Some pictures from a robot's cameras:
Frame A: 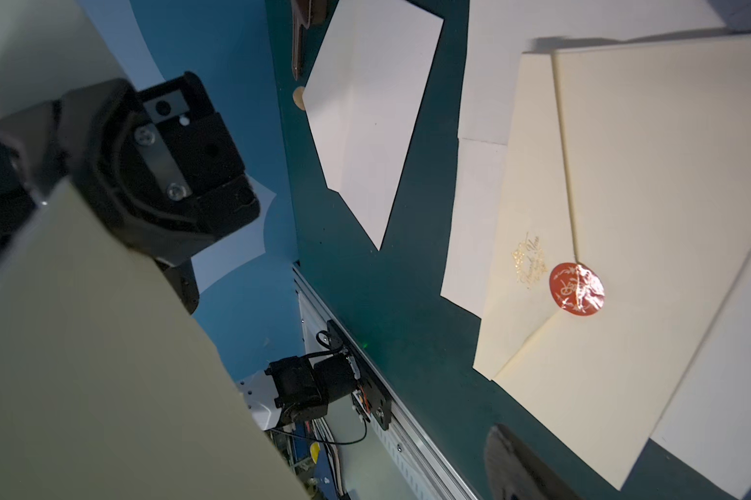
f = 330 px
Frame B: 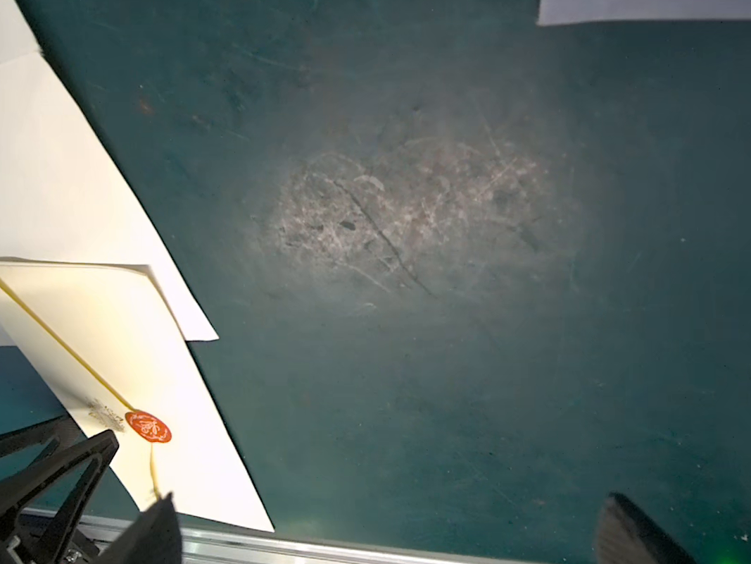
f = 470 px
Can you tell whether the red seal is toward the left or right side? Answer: Left
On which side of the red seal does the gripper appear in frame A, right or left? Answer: Left
